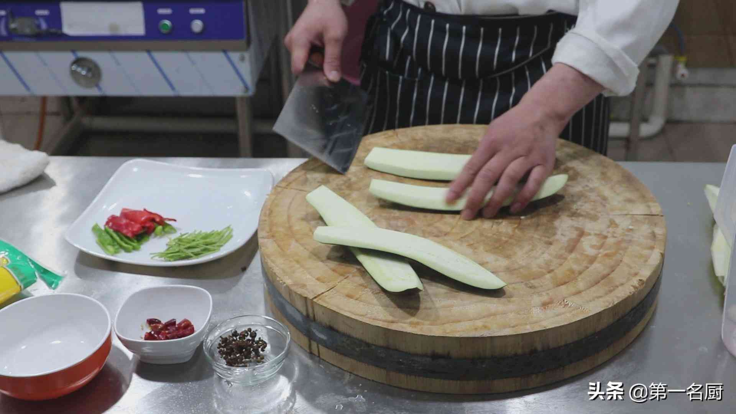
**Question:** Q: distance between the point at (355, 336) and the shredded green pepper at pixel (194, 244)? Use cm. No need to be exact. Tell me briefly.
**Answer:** Best guess: 25 cm.

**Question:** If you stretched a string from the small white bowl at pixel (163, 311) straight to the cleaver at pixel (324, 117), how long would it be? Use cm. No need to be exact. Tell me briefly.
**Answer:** About 34 cm, straight-line.

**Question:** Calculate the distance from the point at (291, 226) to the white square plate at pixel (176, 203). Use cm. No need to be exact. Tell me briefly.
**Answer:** ~20 cm

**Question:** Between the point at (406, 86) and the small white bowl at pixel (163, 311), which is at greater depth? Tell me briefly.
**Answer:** The point at (406, 86) is farther.

